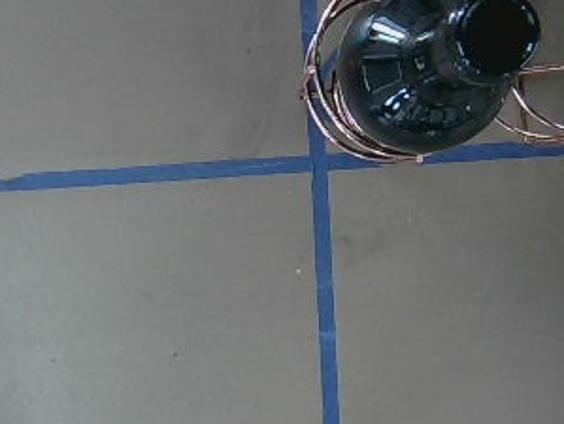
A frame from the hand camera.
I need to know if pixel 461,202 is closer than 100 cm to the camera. Yes.
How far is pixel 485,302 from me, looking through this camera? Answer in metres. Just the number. 0.53
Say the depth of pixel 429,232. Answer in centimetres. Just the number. 52
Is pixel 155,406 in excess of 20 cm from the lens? Yes.
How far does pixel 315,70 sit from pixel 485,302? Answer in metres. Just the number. 0.20
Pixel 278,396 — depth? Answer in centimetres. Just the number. 52
